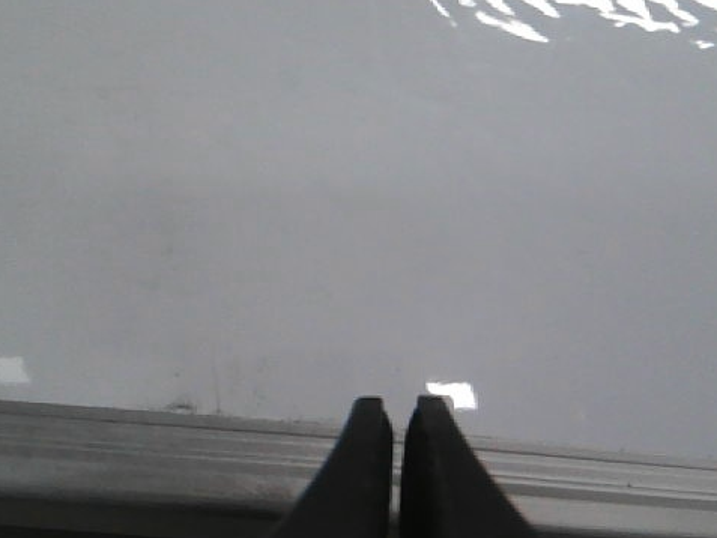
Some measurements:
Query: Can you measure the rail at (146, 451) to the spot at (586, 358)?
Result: 103 millimetres
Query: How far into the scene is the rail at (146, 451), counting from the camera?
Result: 172 millimetres
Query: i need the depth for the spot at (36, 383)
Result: 174 millimetres
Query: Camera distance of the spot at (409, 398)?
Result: 172 millimetres
